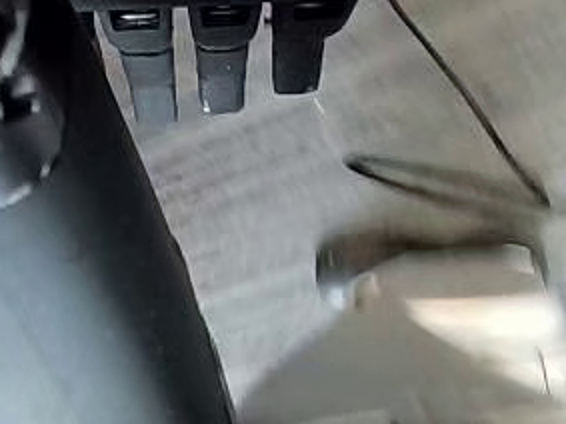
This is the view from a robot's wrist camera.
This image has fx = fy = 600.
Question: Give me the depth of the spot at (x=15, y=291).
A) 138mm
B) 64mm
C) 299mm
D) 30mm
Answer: B

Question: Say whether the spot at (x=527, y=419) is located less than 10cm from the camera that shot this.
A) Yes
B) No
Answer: B

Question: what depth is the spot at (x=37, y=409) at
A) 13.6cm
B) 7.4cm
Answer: B

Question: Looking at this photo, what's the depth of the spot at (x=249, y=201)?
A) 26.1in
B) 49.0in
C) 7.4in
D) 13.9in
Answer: A

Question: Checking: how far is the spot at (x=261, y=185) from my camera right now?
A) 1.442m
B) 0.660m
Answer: B

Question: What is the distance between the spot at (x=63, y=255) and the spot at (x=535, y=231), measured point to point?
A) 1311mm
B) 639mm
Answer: B

